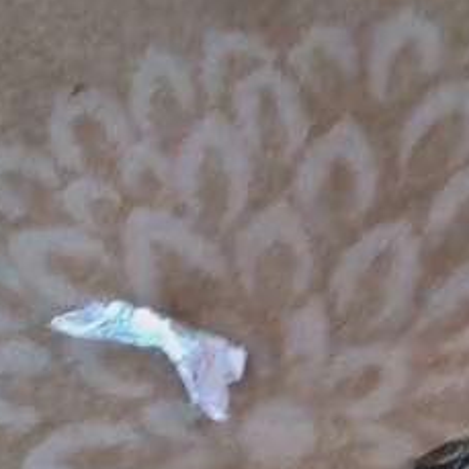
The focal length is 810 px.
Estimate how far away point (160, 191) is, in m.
0.395
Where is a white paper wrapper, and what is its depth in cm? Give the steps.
Location: (211, 363)
Opposite edges: (87, 304), (229, 384)
Size in pixels = √((229 − 87)² + (384 − 304)²) = 163 px
True size ≈ 7.3 cm
Depth = focal length × true size ÷ size in pixels = 810 × 7.3 ÷ 163 = 36.3 cm
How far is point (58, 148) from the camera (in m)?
0.414
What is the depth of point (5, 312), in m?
0.383
